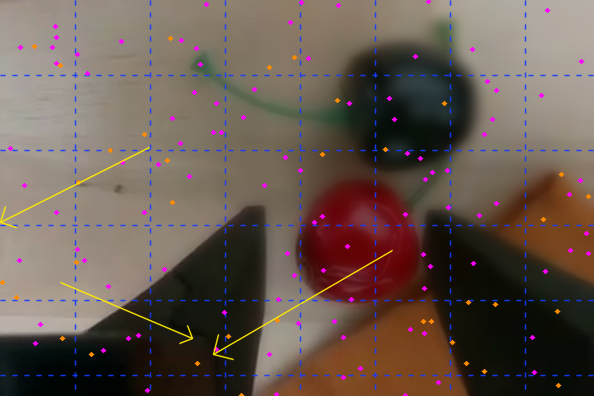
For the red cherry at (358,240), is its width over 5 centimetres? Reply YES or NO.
NO
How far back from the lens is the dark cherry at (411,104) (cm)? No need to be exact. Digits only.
9
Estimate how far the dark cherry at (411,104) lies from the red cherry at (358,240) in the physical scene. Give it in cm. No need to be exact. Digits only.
3
